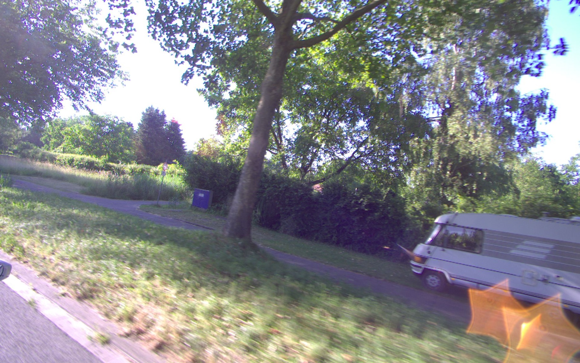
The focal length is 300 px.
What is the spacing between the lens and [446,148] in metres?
11.7

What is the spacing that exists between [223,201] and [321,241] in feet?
23.4

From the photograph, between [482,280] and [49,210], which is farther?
[482,280]

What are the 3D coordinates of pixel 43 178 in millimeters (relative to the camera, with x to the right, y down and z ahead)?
(-27349, -1244, 32915)

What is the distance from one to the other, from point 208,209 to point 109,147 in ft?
118

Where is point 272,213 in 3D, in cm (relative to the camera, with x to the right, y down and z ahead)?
(-108, 136, 1740)

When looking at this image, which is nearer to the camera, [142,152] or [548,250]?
[548,250]

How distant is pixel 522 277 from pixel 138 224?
34.0ft

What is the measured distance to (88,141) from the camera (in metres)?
51.5

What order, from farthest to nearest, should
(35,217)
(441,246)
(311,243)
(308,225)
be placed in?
(308,225) → (311,243) → (441,246) → (35,217)

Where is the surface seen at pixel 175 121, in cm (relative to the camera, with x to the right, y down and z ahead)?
(-2719, -1549, 7023)

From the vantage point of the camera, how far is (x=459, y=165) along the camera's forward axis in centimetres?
1369

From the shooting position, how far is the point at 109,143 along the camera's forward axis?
46.3 meters

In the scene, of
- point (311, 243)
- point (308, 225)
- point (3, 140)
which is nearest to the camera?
point (311, 243)

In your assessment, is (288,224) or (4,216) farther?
(288,224)

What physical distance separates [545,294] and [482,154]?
5.76 metres

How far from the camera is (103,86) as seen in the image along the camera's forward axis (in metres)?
23.7

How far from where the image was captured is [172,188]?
27.7 meters

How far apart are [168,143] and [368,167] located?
184ft

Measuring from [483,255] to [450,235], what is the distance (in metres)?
0.98

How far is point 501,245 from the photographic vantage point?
8586 millimetres

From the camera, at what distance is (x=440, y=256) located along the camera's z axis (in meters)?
9.32

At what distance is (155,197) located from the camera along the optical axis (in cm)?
2565
